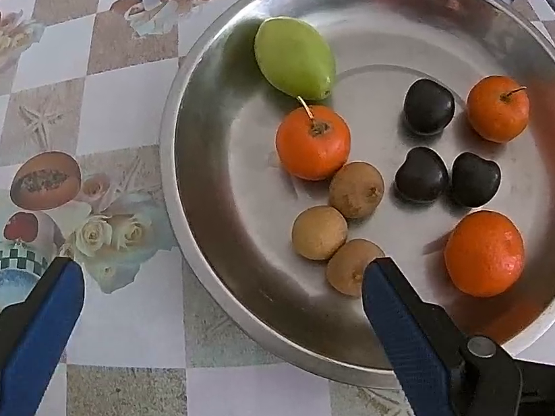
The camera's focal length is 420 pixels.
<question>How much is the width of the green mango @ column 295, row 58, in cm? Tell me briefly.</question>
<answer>The green mango @ column 295, row 58 is roughly 4.4 centimetres across.</answer>
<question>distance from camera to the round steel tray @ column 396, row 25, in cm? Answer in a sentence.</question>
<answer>The distance from the camera to the round steel tray @ column 396, row 25 is 23.2 centimetres.</answer>
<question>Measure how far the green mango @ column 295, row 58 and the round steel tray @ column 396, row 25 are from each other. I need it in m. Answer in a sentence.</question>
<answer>The 3D distance between the green mango @ column 295, row 58 and the round steel tray @ column 396, row 25 comes to 0.084 metres.</answer>
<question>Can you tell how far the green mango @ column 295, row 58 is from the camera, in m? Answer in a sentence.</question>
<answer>The distance from the camera to the green mango @ column 295, row 58 is 0.202 metres.</answer>
